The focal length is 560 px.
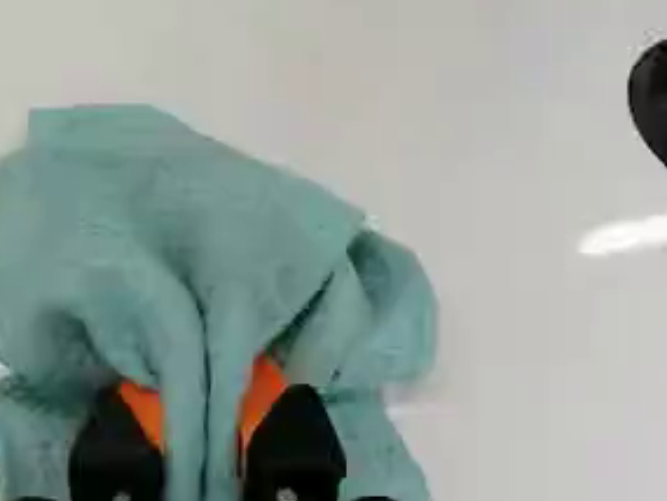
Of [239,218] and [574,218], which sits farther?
[574,218]

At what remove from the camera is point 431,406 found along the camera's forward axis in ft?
0.743

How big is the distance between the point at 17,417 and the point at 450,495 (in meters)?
0.156

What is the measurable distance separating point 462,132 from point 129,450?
211 millimetres

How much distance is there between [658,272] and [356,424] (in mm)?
166

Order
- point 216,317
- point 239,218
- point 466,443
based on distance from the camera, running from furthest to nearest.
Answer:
point 466,443
point 239,218
point 216,317

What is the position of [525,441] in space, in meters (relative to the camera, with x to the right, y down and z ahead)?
(0.070, 0.073, 0.231)

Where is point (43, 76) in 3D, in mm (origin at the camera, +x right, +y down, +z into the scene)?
(-131, -80, 236)

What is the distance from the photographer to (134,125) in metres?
0.197

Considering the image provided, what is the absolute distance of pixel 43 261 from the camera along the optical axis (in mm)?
154

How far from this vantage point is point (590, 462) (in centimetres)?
23.5

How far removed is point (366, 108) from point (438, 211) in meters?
0.057

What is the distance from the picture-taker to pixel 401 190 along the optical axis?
0.258 m

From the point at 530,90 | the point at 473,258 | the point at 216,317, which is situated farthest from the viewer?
the point at 530,90

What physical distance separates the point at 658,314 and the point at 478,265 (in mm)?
76

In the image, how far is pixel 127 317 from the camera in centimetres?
14.3

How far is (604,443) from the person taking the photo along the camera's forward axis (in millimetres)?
239

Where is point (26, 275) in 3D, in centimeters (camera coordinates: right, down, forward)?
(-9.2, 0.7, 15.4)

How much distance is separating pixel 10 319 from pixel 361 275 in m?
0.114

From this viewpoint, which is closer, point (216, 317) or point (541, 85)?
point (216, 317)

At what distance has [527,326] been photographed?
24.9 centimetres

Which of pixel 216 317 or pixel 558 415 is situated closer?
pixel 216 317

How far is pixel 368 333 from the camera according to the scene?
18.4 cm
